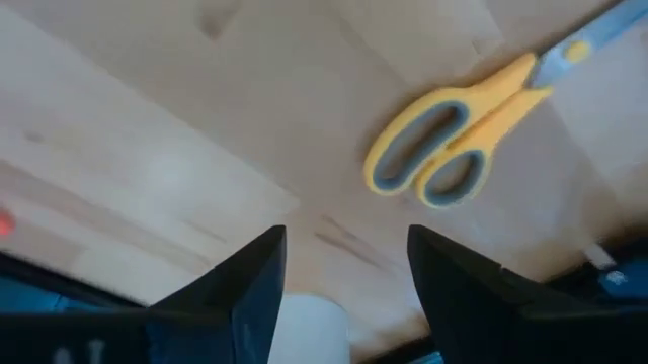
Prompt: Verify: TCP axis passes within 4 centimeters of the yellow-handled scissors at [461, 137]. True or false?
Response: false

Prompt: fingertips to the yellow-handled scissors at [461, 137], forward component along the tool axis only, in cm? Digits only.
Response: 7.5

